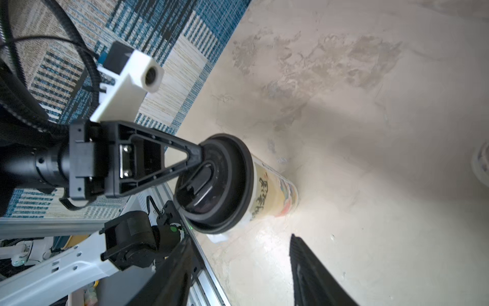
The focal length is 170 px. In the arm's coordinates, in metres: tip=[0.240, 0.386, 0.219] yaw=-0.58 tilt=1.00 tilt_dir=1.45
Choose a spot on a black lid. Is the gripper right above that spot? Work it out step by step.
Black lid: pixel (213, 190)
Where the gripper would land: (323, 237)
Error right in the picture ≈ -0.046 m
Error up in the picture ≈ 0.038 m
Picture right, in the arm's axes = (cos(yaw), sin(yaw)) = (cos(-0.58), sin(-0.58)) = (0.836, -0.548)
Picture up, in the arm's axes = (-sin(yaw), cos(yaw)) = (0.548, 0.836)
Move = error right * picture right + error up * picture up = -0.046 * (0.836, -0.548) + 0.038 * (0.548, 0.836) = (-0.018, 0.057) m
New position = tip + move = (0.240, 0.386) + (-0.018, 0.057) = (0.222, 0.443) m
Distance to move = sqrt((-0.018)^2 + 0.057^2) = 0.060 m
Lined up (within 0.02 m)? 0.060 >= 0.02, so no
